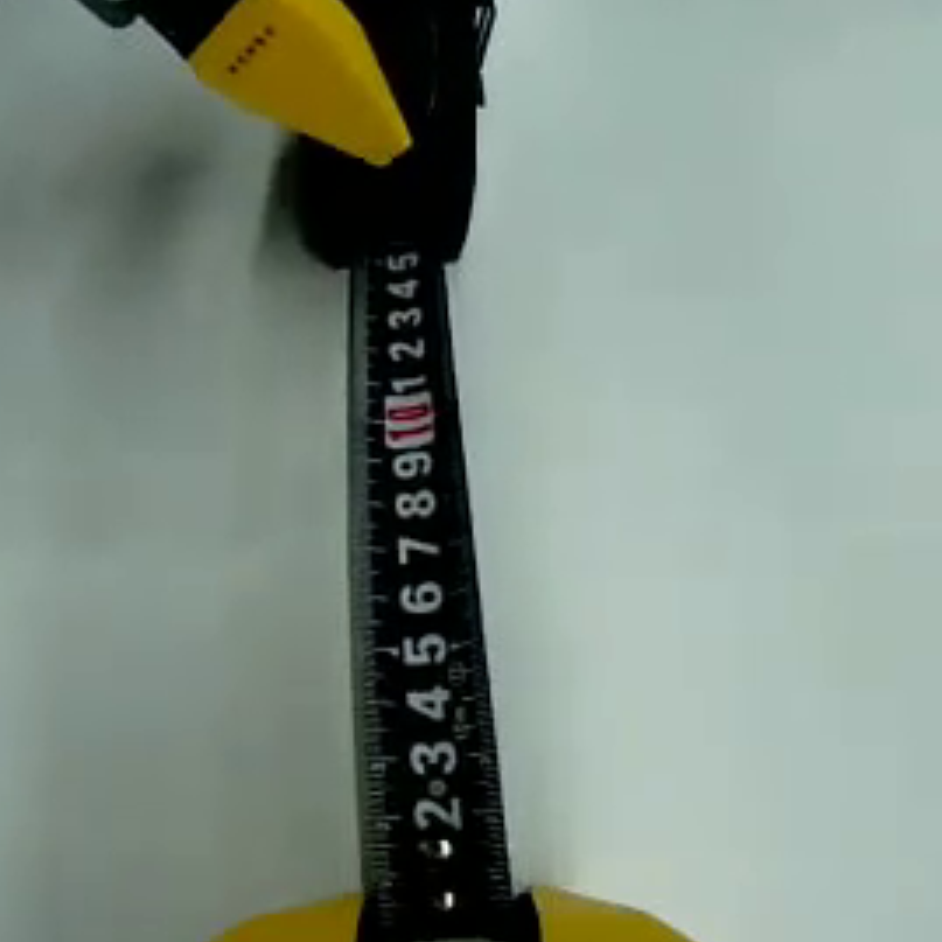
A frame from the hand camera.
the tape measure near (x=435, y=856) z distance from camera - 0.112 m
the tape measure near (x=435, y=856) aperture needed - 0.023 m
